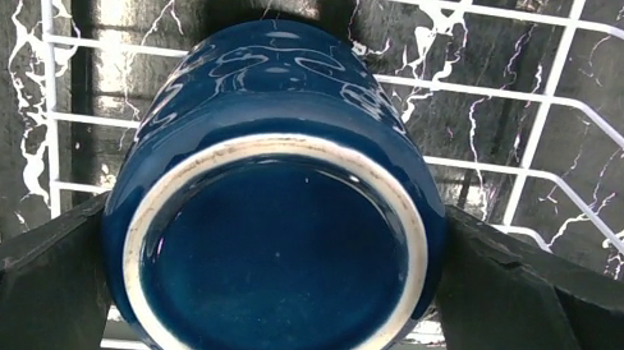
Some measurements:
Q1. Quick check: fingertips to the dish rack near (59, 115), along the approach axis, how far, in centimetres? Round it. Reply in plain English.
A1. The forward offset of the dish rack near (59, 115) from the gripper's fingertips along the approach axis is 5 cm.

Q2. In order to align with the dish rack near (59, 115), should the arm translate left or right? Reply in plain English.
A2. To reach the dish rack near (59, 115), the hand has to go left.

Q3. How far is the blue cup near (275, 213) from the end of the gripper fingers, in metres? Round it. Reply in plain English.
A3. The gap between the jaw tips and the blue cup near (275, 213) is about 0.04 m.

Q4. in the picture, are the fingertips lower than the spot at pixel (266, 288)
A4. No.

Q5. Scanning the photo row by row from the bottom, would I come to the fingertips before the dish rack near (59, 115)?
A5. Yes.

